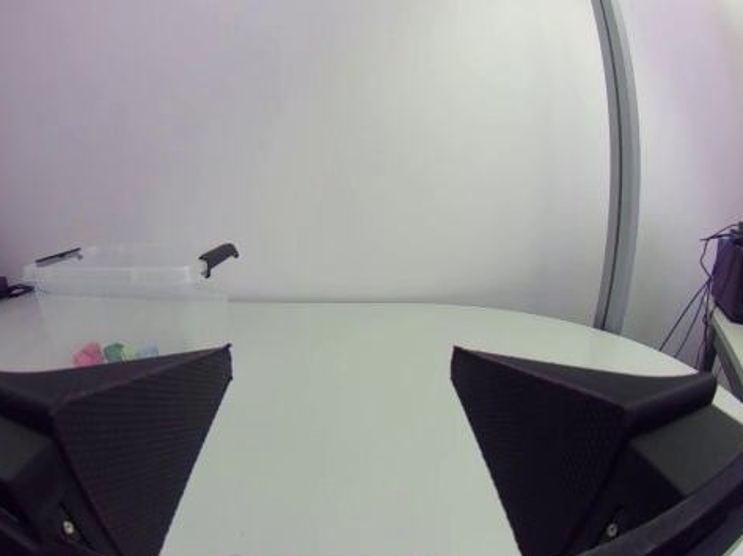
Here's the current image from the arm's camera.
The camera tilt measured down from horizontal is 14°.
